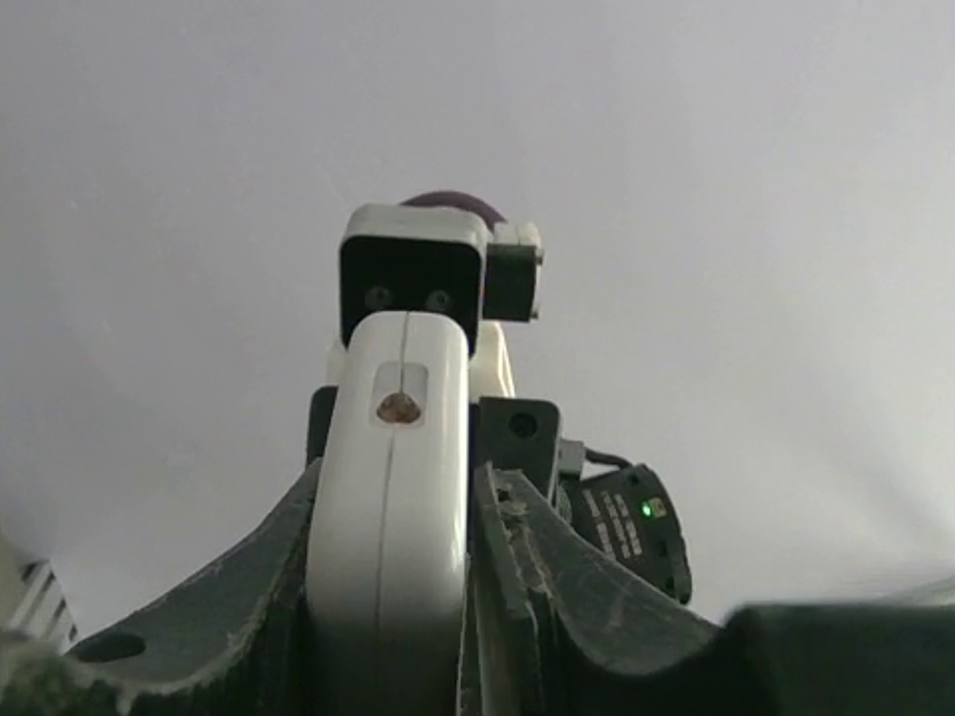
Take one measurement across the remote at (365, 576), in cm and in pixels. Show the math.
Real size ≈ 1.8 cm
Endpoints: (305, 575), (467, 579)
Size in the image = √((467 − 305)² + (579 − 575)²) = 162 px
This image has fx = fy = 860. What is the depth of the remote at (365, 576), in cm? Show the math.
Distance from the camera = focal length × real size / size in the image = 860 × 1.8 / 162 = 9.6 cm
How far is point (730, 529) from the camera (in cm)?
87.4
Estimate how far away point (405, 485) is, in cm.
9.9
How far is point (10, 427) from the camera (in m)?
0.74
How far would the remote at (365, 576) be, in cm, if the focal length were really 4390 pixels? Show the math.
Distance from the camera = focal length × real size / size in the image = 4390 × 1.8 / 162 = 48.8 cm
